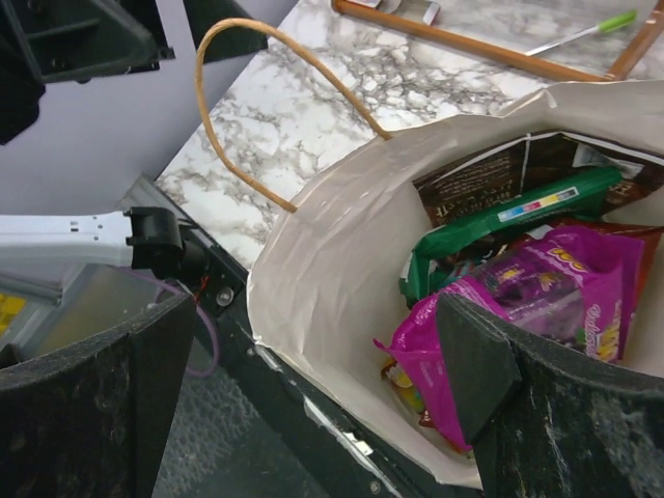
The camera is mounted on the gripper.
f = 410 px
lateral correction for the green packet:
Right 0.183 meters.
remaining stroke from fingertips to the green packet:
0.130 meters.
